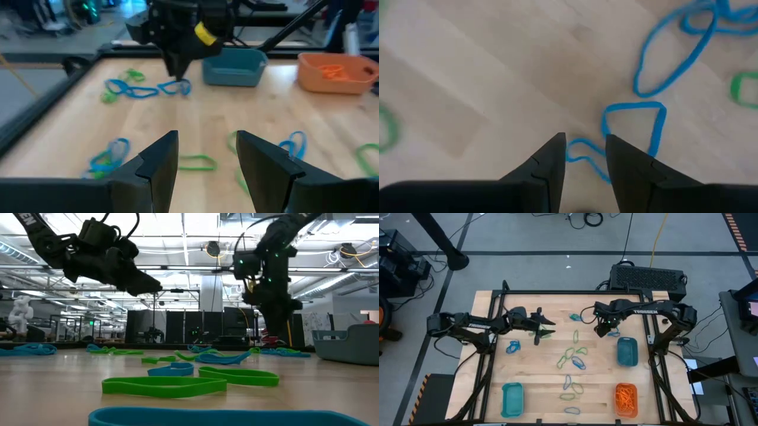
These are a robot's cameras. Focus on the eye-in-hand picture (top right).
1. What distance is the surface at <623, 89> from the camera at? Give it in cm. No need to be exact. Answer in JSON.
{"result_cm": 15}
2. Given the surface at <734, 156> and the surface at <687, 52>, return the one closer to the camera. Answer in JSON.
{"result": "surface at <687, 52>"}
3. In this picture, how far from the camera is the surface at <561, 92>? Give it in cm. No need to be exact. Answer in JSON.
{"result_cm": 15}
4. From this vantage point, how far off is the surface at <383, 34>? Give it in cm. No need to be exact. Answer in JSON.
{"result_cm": 14}
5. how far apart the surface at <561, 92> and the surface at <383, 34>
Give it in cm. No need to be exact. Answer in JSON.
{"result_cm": 14}
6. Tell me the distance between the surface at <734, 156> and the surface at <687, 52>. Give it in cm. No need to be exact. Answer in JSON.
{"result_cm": 10}
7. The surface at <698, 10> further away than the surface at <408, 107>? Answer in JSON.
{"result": false}
